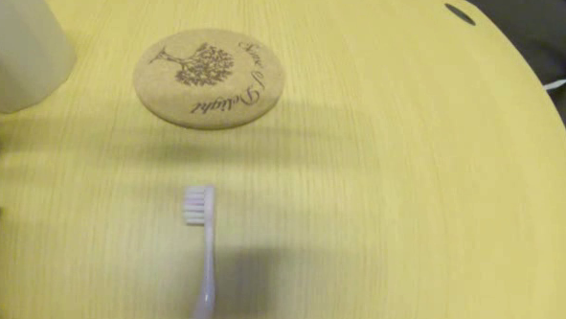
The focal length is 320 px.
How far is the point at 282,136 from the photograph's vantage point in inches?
6.65

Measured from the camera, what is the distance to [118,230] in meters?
0.124

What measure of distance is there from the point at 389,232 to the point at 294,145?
0.242 feet

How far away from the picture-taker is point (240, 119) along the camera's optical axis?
0.161 metres

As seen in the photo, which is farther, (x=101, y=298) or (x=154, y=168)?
(x=154, y=168)

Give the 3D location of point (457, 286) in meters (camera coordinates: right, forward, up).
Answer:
(0.115, 0.157, -0.077)

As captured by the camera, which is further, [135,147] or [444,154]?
[444,154]

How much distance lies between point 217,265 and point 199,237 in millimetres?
17

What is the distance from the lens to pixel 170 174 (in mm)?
143

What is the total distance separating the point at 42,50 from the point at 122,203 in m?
0.112

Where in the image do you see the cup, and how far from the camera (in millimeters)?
[3,44], 95 millimeters

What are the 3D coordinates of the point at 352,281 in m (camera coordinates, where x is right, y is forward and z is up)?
(0.038, 0.141, -0.065)

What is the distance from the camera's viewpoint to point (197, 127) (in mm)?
155

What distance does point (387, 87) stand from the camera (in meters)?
0.214

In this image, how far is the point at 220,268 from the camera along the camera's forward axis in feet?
0.419

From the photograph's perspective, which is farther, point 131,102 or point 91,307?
point 131,102

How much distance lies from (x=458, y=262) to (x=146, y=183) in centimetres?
19.0

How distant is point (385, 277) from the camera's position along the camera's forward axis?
0.480ft
